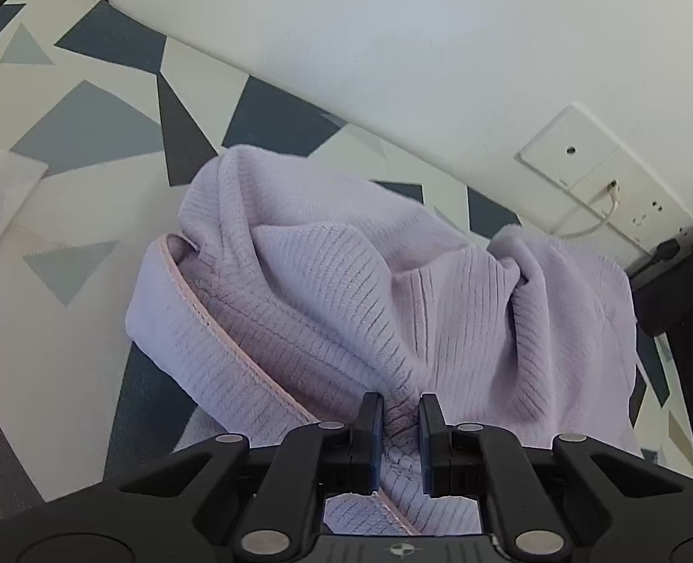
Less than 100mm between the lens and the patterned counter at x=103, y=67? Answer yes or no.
No.

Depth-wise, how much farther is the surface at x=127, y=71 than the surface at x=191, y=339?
204mm.

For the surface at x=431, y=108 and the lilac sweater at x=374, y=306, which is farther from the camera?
The surface at x=431, y=108.

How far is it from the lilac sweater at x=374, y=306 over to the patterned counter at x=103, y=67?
355mm.

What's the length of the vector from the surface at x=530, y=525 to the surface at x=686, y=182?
616mm.

